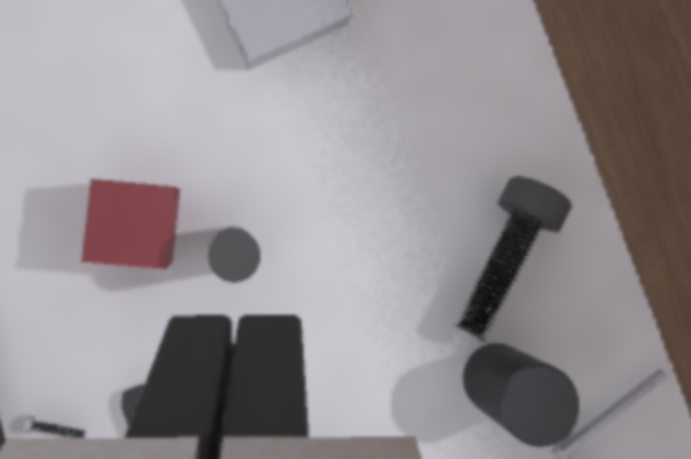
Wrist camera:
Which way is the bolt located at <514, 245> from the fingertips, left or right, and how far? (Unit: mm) right: 140 millimeters
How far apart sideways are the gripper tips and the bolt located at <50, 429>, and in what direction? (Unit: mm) left: 121 millimeters
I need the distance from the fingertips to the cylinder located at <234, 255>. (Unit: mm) 210 millimeters
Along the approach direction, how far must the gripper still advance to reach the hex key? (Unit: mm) 249 millimeters
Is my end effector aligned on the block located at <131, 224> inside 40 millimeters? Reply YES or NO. NO
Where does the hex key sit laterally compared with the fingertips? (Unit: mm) right: 194 millimeters
